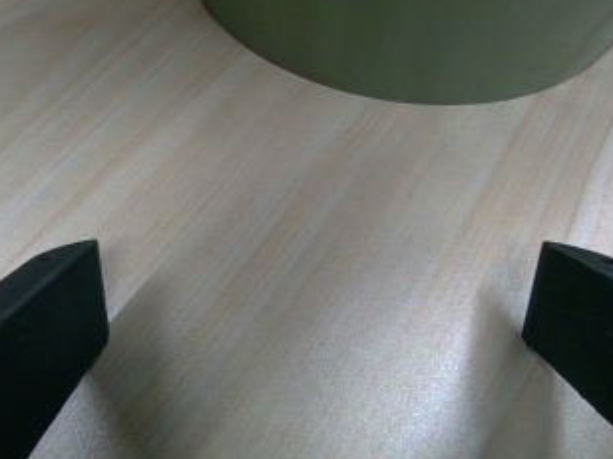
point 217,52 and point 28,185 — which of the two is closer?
point 28,185

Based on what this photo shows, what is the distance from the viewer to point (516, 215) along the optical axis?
11.6 cm

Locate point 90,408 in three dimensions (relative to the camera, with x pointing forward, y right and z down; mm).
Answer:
(89, -46, 38)

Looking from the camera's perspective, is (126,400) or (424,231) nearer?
(126,400)

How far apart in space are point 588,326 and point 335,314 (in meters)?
0.048

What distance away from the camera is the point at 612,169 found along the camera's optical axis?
0.409 feet

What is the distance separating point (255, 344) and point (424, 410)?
0.039m

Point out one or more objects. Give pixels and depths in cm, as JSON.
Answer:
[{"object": "round bin", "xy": [434, 36], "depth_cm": 10.8}]

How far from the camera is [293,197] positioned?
0.376ft

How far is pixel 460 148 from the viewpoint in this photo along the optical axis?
12.5cm

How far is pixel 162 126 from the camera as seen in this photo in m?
0.122

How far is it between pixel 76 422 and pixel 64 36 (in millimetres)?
119

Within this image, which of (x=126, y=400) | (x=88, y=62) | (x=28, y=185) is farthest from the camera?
(x=88, y=62)

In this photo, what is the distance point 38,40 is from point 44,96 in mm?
25

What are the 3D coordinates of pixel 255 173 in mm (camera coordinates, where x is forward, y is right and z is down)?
(117, -14, -15)

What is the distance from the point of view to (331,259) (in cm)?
10.7

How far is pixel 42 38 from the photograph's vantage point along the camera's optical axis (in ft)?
0.441

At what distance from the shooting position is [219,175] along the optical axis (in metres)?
0.116
